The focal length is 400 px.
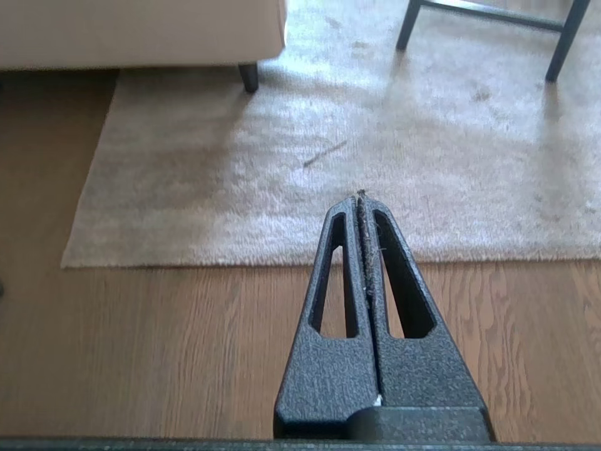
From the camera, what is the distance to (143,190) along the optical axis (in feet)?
2.846

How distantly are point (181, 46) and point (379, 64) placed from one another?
0.473 metres

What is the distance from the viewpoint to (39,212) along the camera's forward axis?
2.852 feet

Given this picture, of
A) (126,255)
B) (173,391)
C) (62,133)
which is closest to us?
(173,391)

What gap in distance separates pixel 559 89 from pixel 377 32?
469mm

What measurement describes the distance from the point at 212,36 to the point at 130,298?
51.6 centimetres

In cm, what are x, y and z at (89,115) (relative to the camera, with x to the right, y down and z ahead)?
(-49.6, -25.9, 98.1)

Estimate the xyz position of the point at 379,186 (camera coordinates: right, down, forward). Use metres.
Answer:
(0.164, -0.079, 0.825)

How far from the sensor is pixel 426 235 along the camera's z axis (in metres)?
0.770

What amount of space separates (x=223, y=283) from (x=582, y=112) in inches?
34.57

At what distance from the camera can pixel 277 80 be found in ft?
3.239

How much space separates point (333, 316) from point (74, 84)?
2.840 feet

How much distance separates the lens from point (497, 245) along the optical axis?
2.458 feet

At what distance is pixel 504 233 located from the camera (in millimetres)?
759

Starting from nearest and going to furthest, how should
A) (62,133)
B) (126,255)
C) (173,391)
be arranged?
(173,391) → (126,255) → (62,133)

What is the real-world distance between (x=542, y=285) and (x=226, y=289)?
0.583 m

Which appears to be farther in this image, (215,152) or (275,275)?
(215,152)

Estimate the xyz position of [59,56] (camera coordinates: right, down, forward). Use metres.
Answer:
(-0.474, -0.333, 0.826)

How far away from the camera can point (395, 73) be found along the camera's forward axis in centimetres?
97.4

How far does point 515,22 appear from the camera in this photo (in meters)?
0.868

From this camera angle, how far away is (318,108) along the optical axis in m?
0.939

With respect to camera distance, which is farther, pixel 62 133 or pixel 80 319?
pixel 62 133

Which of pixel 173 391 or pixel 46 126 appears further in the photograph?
pixel 46 126
